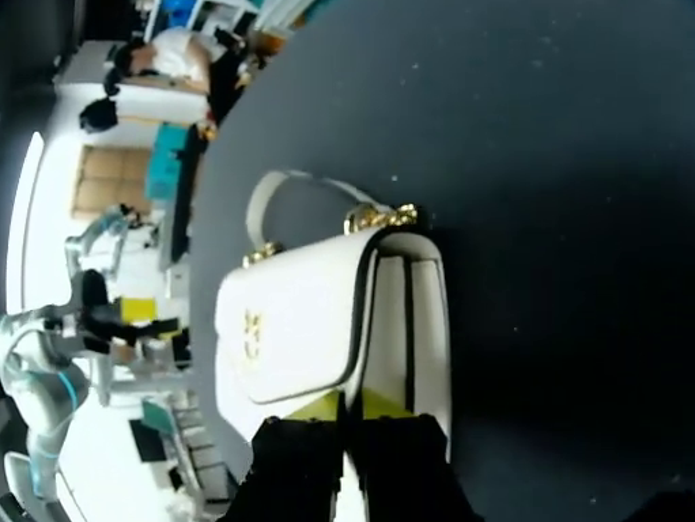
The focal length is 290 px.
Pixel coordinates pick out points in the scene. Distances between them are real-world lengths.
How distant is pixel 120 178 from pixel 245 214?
120.25 inches

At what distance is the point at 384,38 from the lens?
6.79 inches

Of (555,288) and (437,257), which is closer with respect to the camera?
(555,288)

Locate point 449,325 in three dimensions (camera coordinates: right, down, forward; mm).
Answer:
(46, 28, 121)

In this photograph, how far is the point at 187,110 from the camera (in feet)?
8.775

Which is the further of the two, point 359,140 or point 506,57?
point 359,140

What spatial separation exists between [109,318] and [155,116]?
3.359 meters

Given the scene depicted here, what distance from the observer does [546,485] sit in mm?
73

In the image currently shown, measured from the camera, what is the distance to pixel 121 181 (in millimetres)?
2252

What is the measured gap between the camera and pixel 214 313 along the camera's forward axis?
436 mm

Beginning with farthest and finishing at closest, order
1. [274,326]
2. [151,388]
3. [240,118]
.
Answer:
[151,388], [240,118], [274,326]

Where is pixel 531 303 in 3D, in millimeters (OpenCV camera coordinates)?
(73, 16, 98)

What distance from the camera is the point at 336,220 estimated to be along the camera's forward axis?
19.8cm

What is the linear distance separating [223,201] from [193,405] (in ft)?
7.486

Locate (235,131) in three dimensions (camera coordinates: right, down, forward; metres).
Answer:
(-0.192, -0.228, 0.440)

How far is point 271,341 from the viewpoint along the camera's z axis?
145 mm

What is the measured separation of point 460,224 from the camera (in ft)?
0.414

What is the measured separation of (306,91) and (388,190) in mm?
172

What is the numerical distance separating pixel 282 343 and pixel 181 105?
360.9cm

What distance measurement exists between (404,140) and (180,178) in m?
1.318

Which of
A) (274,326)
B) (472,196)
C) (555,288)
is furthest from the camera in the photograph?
(274,326)

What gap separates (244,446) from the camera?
0.335 meters

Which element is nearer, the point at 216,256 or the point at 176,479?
the point at 216,256
